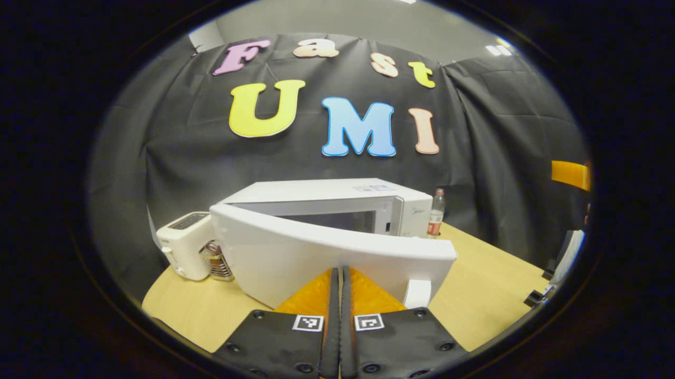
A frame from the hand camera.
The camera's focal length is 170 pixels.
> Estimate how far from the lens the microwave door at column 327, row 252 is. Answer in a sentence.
I'd say 14.8 centimetres.
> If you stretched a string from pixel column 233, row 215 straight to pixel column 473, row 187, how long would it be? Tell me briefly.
128.7 centimetres
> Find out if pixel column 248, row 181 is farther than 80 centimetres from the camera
no
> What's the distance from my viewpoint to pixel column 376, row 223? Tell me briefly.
Looks like 34.2 centimetres.
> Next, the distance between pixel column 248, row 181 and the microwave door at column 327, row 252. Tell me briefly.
60.5 centimetres or so.
